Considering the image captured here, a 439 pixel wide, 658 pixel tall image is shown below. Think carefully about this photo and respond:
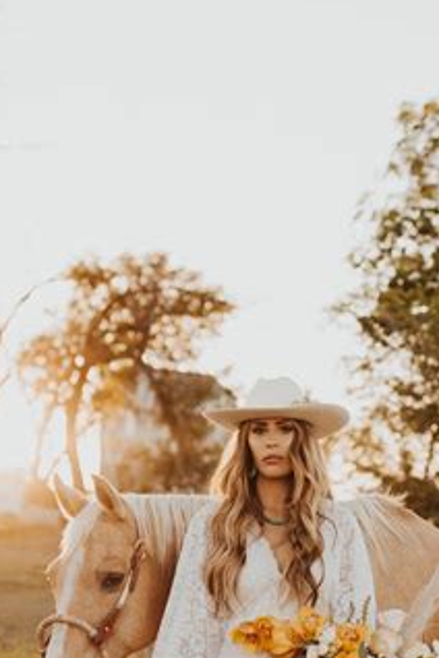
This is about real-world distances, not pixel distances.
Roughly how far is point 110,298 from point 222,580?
22740mm

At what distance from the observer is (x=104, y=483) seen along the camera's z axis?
3.31 meters

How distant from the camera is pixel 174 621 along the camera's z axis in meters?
3.13

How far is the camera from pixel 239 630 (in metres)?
2.85

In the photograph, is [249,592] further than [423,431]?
No

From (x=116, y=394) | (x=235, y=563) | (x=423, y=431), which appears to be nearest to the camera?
(x=235, y=563)

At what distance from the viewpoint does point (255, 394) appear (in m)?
3.37

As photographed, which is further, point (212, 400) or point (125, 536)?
point (212, 400)

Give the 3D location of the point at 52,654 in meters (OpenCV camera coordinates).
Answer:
(-0.54, 1.06, 3.24)

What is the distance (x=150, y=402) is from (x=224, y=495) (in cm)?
2400

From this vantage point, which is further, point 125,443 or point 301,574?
point 125,443

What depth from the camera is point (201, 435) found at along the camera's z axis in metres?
25.6

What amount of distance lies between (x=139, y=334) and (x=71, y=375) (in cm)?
197

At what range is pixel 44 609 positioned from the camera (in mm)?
15789

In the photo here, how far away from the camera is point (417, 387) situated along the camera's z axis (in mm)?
11978

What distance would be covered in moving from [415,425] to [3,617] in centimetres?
670

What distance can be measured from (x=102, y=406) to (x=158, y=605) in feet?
75.1

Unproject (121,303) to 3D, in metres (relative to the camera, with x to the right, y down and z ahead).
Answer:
(-2.41, -0.60, 25.58)

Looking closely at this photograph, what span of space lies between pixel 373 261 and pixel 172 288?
12.9 meters

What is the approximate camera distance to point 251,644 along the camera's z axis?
2.83m

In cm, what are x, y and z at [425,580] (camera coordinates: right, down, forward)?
(84, 102, 401)

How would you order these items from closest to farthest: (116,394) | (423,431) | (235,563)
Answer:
(235,563)
(423,431)
(116,394)

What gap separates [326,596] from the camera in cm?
316
